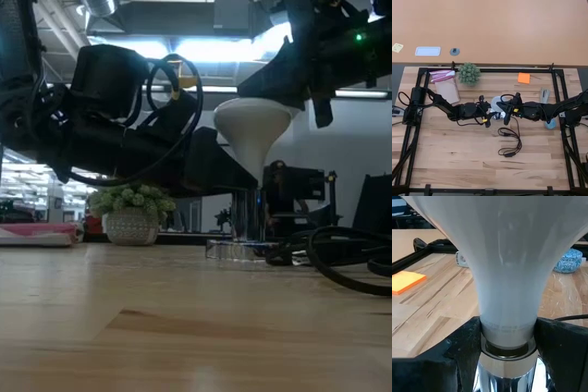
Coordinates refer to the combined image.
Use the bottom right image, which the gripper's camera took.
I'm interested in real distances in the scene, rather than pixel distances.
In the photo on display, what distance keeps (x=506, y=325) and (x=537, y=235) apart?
0.045m

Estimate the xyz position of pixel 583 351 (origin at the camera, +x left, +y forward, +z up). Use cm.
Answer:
(-3.4, 6.4, -2.1)

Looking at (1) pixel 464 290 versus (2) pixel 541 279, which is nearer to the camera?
(2) pixel 541 279

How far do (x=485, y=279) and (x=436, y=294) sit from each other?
0.832 feet

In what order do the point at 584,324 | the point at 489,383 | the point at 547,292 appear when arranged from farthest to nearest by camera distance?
the point at 547,292 > the point at 584,324 > the point at 489,383

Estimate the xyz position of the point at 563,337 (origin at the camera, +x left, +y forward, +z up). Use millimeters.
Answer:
(-31, 74, -18)

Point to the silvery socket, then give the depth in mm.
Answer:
(504, 373), 96 mm

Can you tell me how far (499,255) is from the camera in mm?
65

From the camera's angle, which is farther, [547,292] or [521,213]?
[547,292]

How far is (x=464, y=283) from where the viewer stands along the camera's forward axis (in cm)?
34.5

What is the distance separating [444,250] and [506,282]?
1.570 ft

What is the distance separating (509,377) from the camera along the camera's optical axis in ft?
0.319

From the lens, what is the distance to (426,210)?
60 mm

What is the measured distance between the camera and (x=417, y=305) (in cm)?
28.5

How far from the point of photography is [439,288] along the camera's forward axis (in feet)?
1.089

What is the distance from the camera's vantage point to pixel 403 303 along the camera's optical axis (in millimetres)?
292

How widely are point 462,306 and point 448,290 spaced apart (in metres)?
0.062

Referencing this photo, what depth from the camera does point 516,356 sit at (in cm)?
9.4
